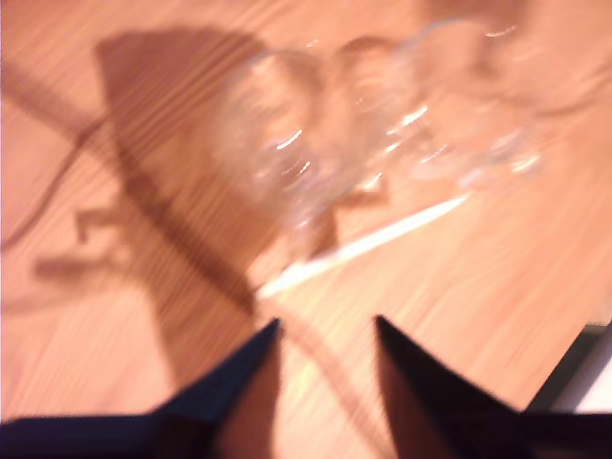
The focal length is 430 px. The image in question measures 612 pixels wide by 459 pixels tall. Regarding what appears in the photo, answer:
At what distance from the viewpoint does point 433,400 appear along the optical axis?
84 millimetres

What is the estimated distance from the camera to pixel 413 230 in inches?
11.32

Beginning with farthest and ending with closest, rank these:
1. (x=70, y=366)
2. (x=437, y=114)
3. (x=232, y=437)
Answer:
(x=437, y=114) → (x=70, y=366) → (x=232, y=437)

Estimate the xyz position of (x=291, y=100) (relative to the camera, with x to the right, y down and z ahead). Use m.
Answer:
(-0.017, -0.089, 0.280)

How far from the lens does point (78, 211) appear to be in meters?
0.264

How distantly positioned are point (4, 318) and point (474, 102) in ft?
1.070

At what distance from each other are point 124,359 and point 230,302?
7.2 centimetres

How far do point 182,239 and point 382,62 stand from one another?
0.174m

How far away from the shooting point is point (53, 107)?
26.3 centimetres

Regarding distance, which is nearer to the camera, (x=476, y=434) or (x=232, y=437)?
(x=476, y=434)

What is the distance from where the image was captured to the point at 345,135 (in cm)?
28.3

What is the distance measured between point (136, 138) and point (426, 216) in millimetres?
191

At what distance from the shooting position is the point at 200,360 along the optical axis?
271mm

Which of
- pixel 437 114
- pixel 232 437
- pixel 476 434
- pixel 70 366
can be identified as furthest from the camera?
pixel 437 114

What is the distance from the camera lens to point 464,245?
292 millimetres

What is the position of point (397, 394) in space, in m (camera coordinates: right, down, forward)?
(0.019, 0.038, 0.104)

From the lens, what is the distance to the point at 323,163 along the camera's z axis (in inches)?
11.08

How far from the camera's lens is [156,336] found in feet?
0.879

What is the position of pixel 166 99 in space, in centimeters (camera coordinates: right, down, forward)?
(-9.4, -8.7, 27.1)

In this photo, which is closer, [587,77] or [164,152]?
[164,152]

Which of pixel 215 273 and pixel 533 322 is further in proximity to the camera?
pixel 533 322

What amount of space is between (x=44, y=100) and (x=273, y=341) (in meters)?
0.241

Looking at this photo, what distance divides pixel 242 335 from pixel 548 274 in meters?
0.211
